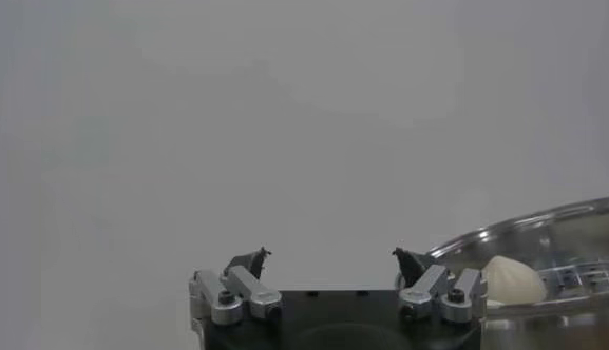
Compute the depth of point (x=240, y=108) in camera coordinates. -> Approximately 0.639 m
What depth does the camera see point (x=449, y=202) at? -> Approximately 0.651 m
What is the Euclidean distance between point (x=219, y=224) and point (x=527, y=173)? -> Approximately 0.583 m
Looking at this photo, what's the depth of point (x=219, y=224)? -> Approximately 0.638 m
Please verify whether the lens is less than 0.33 m from point (x=358, y=285). Yes or no? -> No
how far apart point (x=33, y=260) and point (x=122, y=104) -> Approximately 0.325 m
Taking depth into account, what's the distance between point (x=358, y=285) and point (x=449, y=202)? -> Approximately 0.231 m
At what distance from the camera does point (x=33, y=260) appear? -> Approximately 0.632 m
